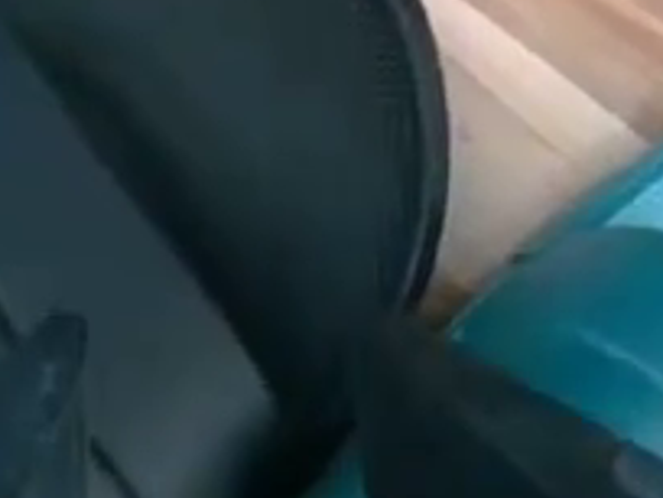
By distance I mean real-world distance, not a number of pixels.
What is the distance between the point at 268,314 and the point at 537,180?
0.212 feet

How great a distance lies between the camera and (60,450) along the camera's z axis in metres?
0.079

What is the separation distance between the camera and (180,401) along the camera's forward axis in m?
0.137

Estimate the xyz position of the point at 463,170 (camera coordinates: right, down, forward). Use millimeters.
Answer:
(23, -15, 202)

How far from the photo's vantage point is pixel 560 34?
207 millimetres

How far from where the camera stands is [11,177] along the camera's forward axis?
133mm

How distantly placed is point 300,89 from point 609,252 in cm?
5.3

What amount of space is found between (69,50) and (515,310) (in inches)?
3.15

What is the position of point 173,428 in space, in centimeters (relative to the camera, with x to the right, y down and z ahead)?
(-2.1, 2.3, 13.7)

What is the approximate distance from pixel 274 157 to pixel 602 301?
5.3 centimetres

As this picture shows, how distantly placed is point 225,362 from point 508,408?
0.199 ft

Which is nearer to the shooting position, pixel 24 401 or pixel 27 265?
pixel 24 401

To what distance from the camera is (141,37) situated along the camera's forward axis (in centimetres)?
16.9

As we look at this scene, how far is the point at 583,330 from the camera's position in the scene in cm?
15.7

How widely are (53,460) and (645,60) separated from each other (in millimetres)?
160

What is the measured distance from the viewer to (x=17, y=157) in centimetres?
13.4

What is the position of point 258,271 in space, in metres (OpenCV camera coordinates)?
(-0.012, 0.003, 0.167)

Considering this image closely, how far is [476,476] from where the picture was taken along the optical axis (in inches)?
3.18

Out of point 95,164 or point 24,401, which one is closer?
point 24,401

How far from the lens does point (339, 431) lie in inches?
6.54
